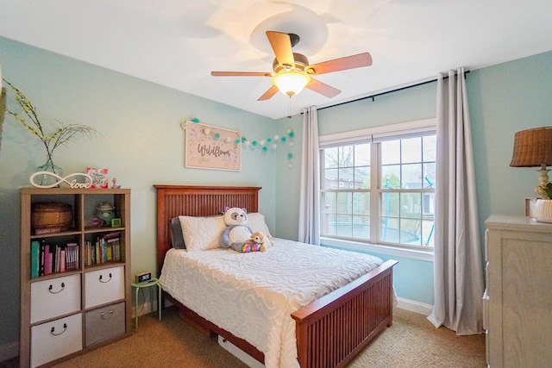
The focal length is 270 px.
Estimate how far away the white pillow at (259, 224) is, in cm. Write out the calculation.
Edges: (259, 212), (268, 237)
Physical size ≈ 32.7 cm
Apparent size = √((268 - 259)² + (237 - 212)²) = 27 px
Distance = focal length × physical size / apparent size = 270 × 32.7 / 27 = 327.0 cm
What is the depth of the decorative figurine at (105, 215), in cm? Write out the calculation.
Edges: (106, 201), (106, 225)
Physical size ≈ 21.1 cm
Apparent size = 225 - 201 = 24 px
Distance = focal length × physical size / apparent size = 270 × 21.1 / 24 = 237.4 cm
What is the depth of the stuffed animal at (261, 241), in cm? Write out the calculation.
Edges: (253, 232), (269, 248)
Physical size ≈ 24.1 cm
Apparent size = √((269 - 253)² + (248 - 232)²) = 23 px
Distance = focal length × physical size / apparent size = 270 × 24.1 / 23 = 282.9 cm
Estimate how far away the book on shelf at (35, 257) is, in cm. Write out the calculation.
Edges: (35, 240), (35, 278)
Physical size ≈ 27.3 cm
Apparent size = 278 - 240 = 38 px
Distance = focal length × physical size / apparent size = 270 × 27.3 / 38 = 194.0 cm
